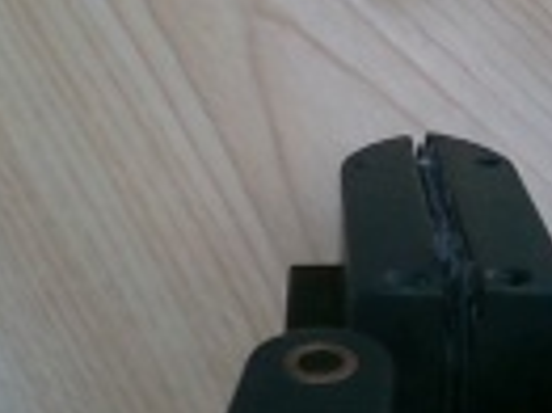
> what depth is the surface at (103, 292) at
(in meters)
0.125 meters
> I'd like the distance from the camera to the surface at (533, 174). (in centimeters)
12.1 centimeters
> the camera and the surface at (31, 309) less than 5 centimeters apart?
no
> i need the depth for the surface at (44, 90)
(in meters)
0.135 meters
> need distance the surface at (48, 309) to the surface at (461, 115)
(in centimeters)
6.2 centimeters
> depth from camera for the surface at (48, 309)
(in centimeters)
12.5 centimeters
